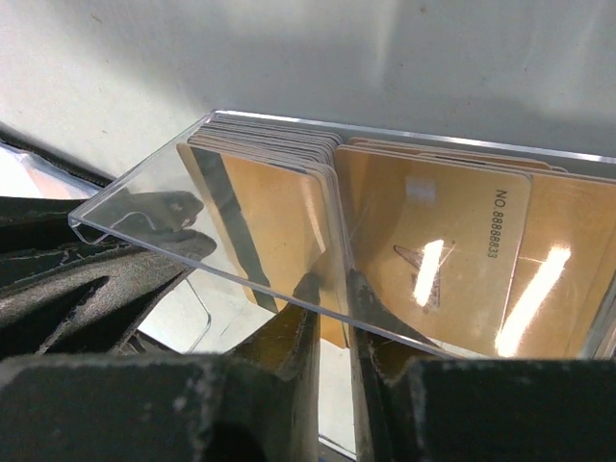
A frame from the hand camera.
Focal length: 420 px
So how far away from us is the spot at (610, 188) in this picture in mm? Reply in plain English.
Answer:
86 millimetres, roughly.
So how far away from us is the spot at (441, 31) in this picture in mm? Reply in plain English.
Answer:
92 millimetres, roughly.
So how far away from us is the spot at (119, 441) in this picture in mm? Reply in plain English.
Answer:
31 millimetres, roughly.
